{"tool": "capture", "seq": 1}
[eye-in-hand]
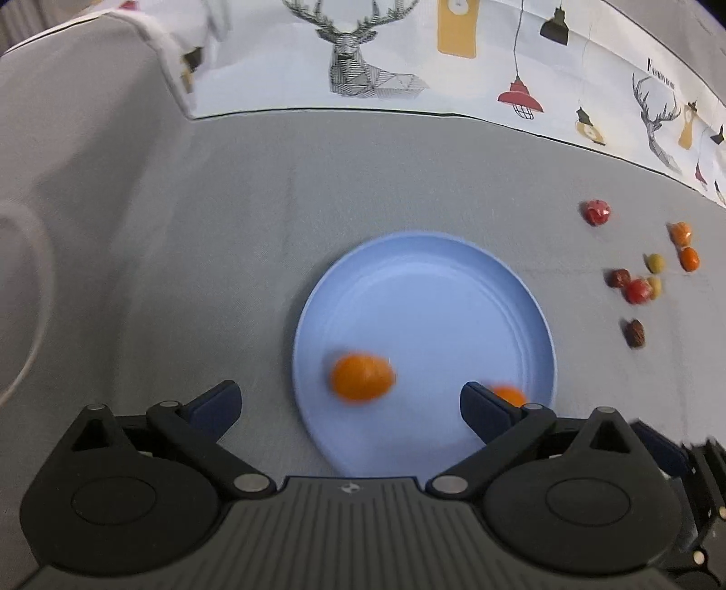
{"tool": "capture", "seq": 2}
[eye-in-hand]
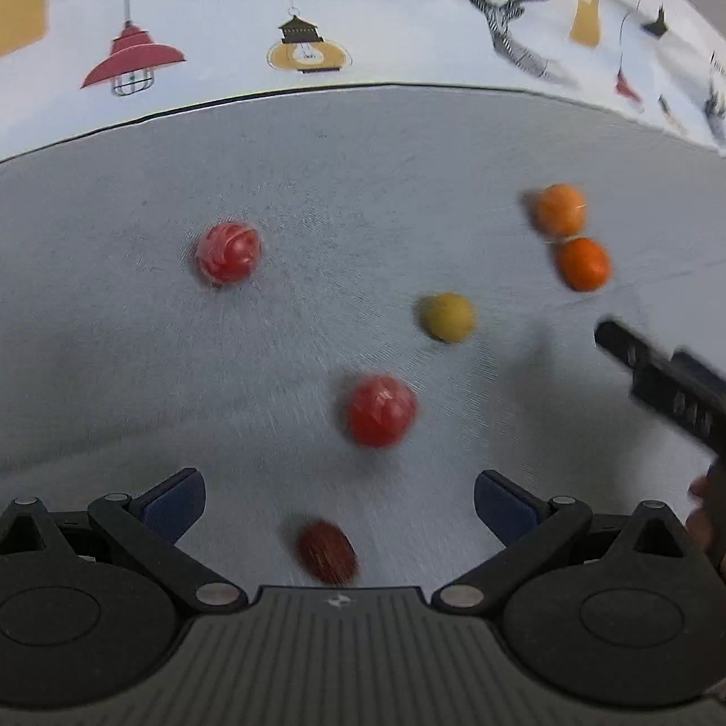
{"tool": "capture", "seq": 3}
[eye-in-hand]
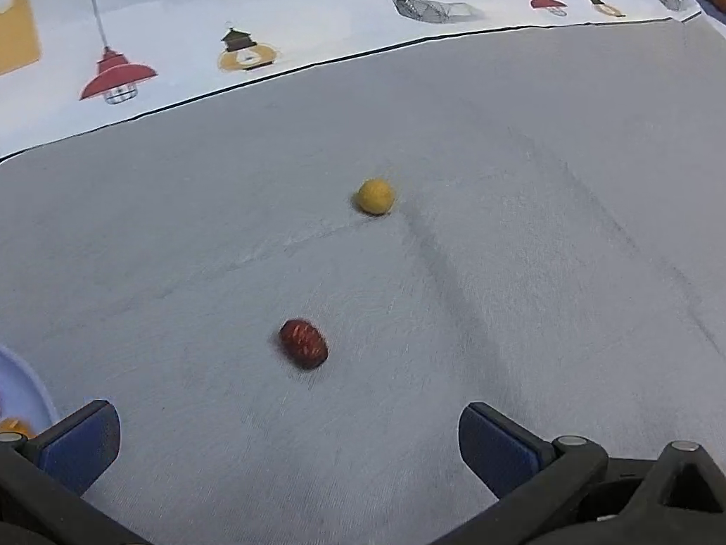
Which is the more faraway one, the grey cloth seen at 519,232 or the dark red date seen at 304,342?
The grey cloth
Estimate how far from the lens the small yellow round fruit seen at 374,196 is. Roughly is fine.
37 centimetres
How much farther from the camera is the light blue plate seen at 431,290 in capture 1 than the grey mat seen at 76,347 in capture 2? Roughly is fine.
9 centimetres
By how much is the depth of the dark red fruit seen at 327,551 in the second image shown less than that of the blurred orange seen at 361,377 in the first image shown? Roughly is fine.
5 centimetres
